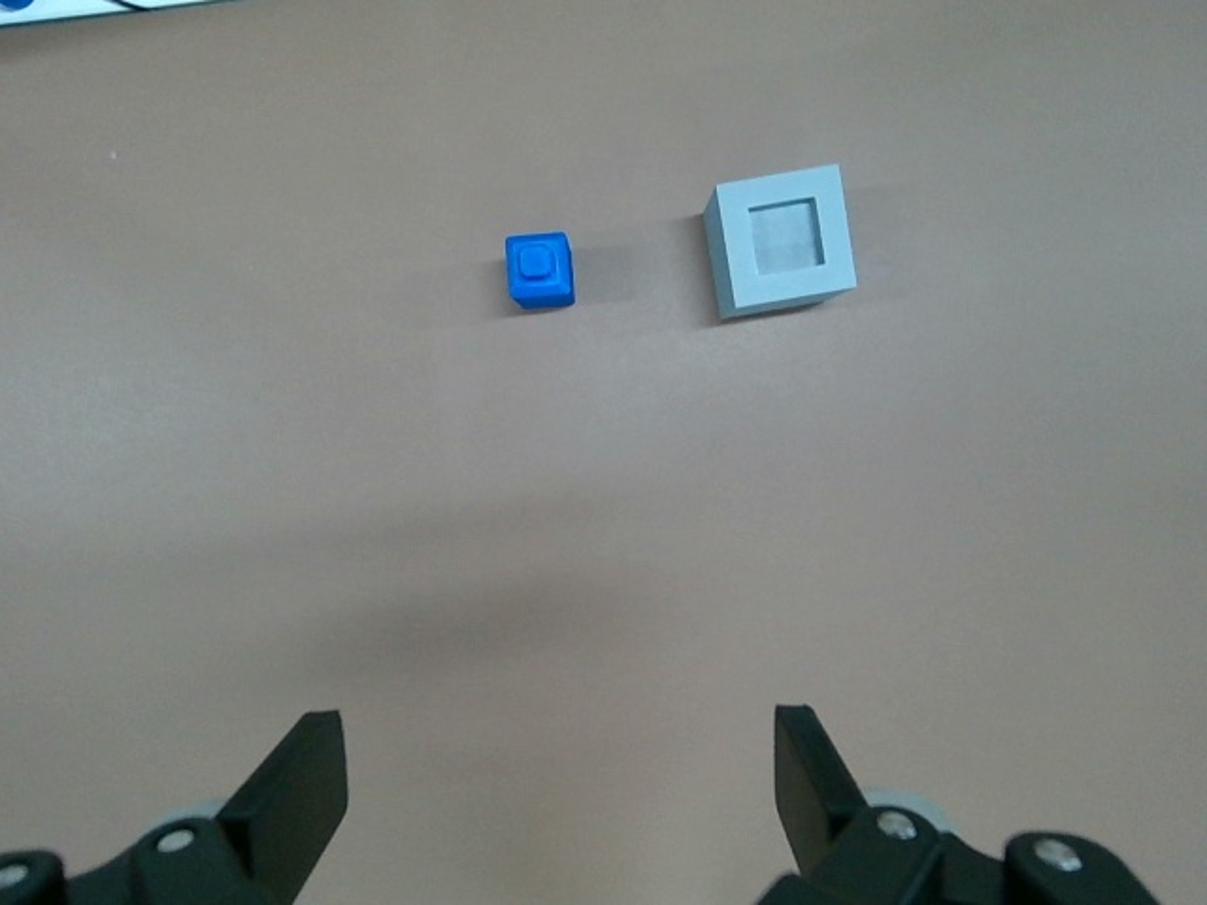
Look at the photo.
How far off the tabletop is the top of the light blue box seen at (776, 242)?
0.072 meters
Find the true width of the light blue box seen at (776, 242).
0.102 meters
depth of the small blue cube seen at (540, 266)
0.532 meters
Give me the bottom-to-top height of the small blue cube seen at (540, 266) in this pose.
0.070 meters
